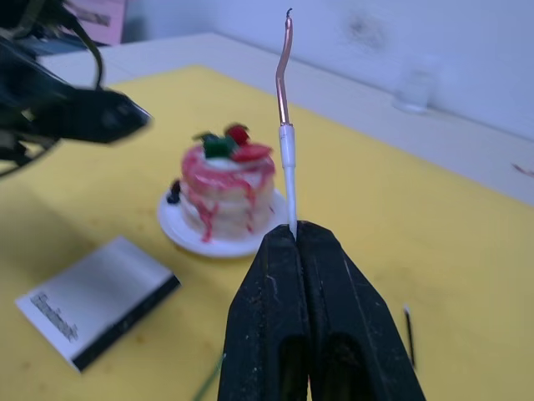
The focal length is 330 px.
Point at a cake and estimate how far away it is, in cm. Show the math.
Location: (225, 188)
Endpoints: (221, 136), (221, 238)
Span in pixels = 238 - 136 = 102 px
True span ~ 8.4 cm
Distance = focal length * true span / span in pixels = 330 * 8.4 / 102 = 27.2 cm
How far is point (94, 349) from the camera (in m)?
0.200
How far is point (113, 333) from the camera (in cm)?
21.0
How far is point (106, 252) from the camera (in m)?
0.260
